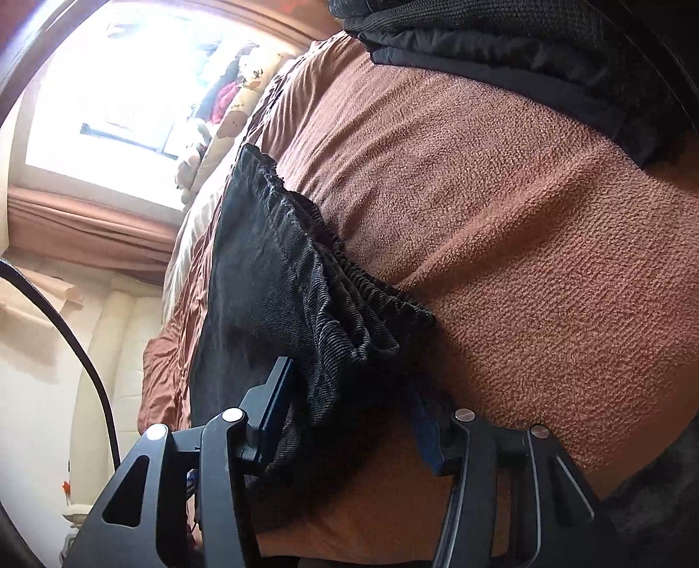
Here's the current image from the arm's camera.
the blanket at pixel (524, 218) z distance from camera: 10.1 centimeters
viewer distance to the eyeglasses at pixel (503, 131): can't see any eyeglasses
